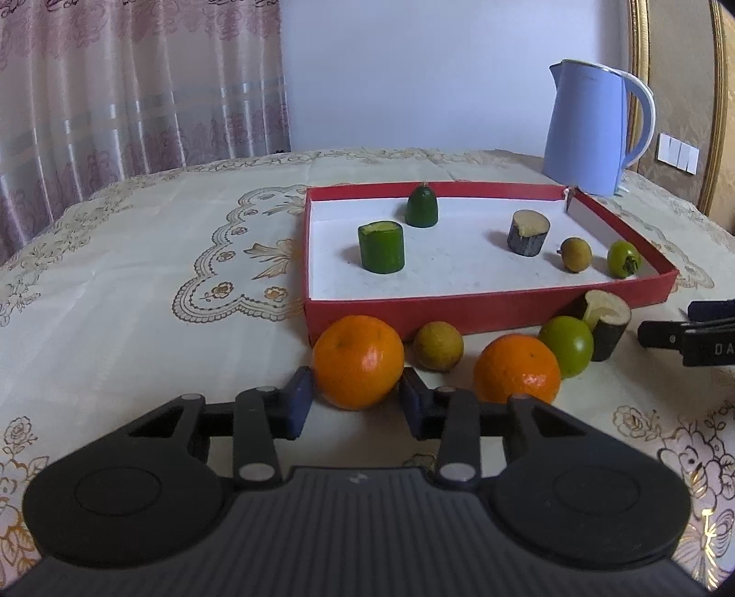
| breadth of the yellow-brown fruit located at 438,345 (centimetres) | 2.7 |
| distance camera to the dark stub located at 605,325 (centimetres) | 16.0 |
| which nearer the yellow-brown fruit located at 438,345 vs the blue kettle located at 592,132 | yellow-brown fruit |
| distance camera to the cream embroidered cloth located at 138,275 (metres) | 0.262 |
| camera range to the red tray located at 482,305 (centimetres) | 18.7 |
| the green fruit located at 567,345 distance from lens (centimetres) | 15.4 |
